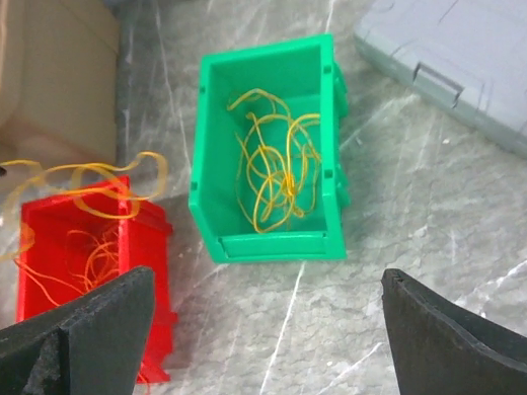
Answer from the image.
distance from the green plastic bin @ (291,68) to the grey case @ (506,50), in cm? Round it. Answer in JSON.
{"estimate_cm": 18}
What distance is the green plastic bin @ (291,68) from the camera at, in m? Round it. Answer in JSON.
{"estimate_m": 0.39}
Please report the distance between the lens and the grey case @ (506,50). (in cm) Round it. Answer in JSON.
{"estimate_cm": 34}
